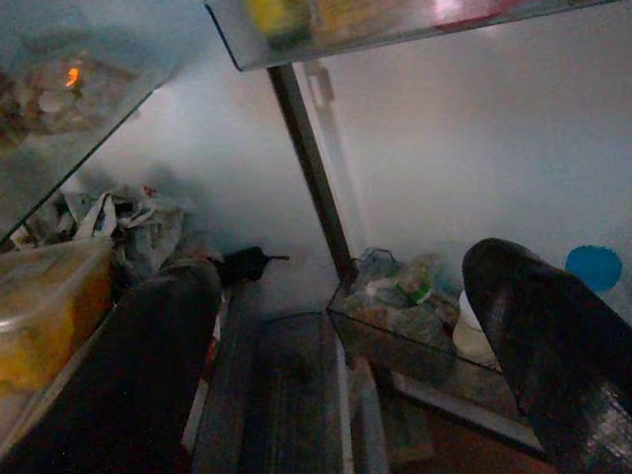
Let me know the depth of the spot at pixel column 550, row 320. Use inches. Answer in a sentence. Measured from the camera, the spot at pixel column 550, row 320 is 2.7 inches away.
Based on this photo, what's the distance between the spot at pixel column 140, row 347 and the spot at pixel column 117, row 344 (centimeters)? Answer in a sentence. A string stretched from the spot at pixel column 140, row 347 to the spot at pixel column 117, row 344 would measure 0.4 centimeters.
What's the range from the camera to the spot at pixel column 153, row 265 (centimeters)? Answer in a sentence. Along the camera's viewing axis, the spot at pixel column 153, row 265 is 47.1 centimeters out.
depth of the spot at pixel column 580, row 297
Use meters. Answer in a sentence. From the viewpoint of this photo, the spot at pixel column 580, row 297 is 0.070 meters away.
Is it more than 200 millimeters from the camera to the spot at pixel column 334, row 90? Yes.
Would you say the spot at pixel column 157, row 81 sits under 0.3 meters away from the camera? No.
